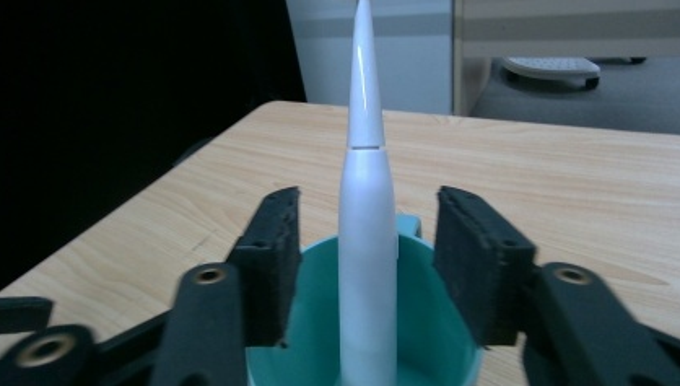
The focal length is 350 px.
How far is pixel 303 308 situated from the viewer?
0.555 ft

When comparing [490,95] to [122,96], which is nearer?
[122,96]

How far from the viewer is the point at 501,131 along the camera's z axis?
15.31 inches

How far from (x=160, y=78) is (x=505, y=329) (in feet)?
4.20

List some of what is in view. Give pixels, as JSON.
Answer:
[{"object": "white toothbrush", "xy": [366, 241]}]

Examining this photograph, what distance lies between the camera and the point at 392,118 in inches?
17.99

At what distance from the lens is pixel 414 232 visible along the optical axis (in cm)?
17.5

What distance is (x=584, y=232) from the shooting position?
0.863 ft

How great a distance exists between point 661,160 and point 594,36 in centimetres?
107.3

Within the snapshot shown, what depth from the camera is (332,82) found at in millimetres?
1509

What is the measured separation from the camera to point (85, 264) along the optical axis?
335mm

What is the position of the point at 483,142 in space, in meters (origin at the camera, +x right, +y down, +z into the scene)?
(0.154, -0.054, 0.376)

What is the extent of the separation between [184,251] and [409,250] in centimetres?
24.1

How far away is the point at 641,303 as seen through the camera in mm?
214

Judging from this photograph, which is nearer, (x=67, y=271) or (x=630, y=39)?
(x=67, y=271)

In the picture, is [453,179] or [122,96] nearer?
[453,179]

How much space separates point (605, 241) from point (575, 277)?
0.24m

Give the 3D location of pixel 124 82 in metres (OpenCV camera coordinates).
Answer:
(-0.637, -0.328, 1.037)
